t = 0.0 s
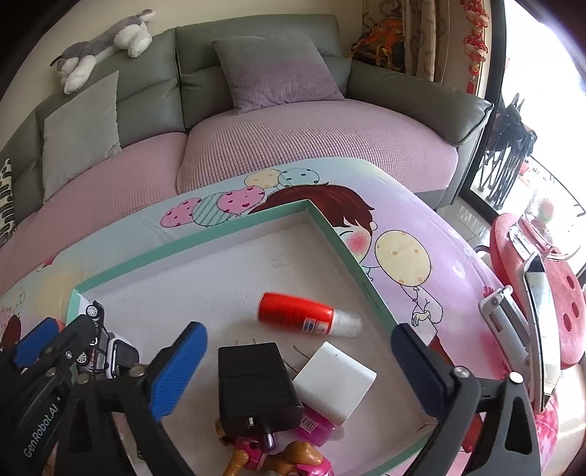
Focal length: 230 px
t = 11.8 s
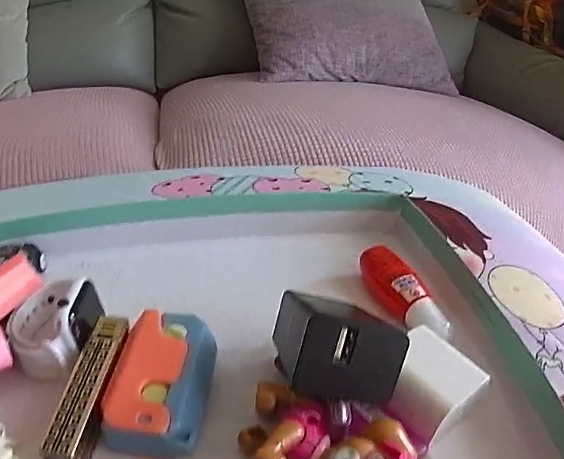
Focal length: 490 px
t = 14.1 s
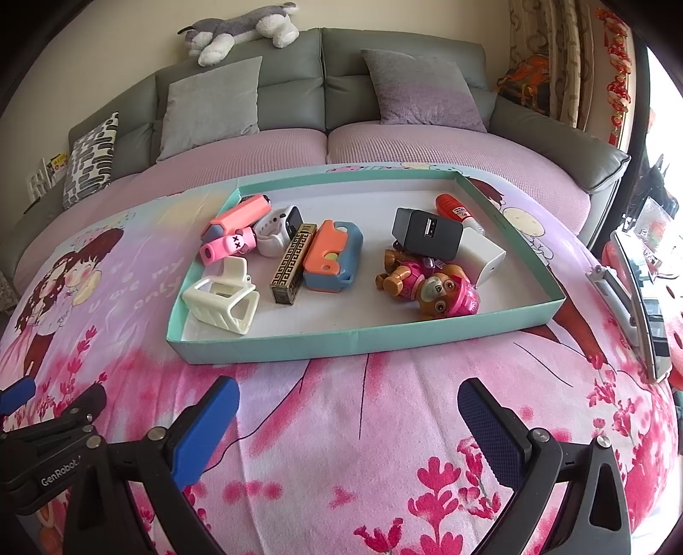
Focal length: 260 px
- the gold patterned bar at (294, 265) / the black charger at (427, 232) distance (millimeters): 100
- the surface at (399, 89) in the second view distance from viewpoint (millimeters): 892
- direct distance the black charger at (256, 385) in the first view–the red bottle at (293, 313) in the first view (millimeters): 59
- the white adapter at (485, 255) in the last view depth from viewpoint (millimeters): 183
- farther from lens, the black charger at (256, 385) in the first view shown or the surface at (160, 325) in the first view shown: surface at (160, 325) in the first view shown
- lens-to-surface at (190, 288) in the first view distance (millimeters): 192
